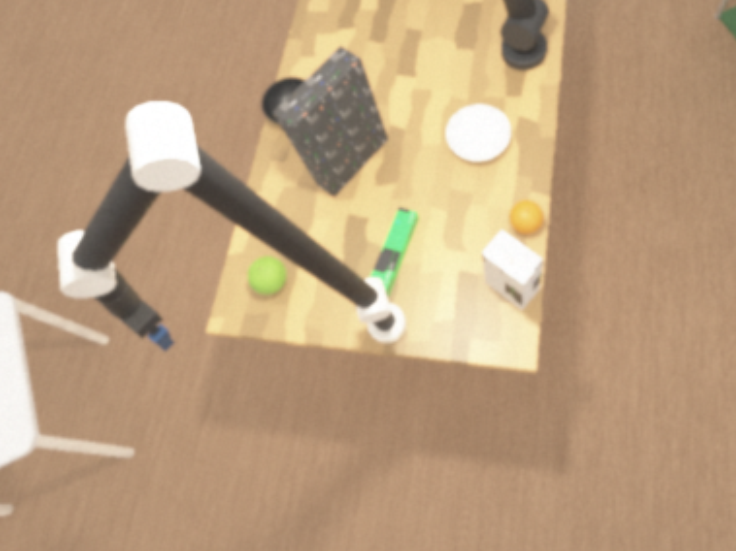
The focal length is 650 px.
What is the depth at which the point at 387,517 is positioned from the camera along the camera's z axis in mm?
1870

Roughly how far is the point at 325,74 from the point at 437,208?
1.291ft

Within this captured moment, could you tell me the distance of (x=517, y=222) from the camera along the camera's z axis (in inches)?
52.80

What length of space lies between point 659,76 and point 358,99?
4.419ft

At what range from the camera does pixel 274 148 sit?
5.217 feet

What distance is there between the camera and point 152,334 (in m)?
0.986

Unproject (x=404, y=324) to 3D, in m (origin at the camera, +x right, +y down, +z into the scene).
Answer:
(0.079, 0.101, 1.363)

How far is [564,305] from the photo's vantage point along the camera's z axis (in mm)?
1948

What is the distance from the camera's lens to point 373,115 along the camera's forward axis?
1414 mm

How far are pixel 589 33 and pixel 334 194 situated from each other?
1.339 metres

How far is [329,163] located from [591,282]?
3.229 ft

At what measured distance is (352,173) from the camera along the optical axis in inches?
59.22

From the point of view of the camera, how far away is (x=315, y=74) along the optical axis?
4.121ft

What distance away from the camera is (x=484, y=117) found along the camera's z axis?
1482 mm

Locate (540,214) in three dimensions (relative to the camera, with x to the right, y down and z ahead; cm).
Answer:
(36.6, -12.9, 133.7)

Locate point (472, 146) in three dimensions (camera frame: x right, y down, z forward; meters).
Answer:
(0.245, -0.302, 1.479)

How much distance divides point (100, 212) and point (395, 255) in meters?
0.742
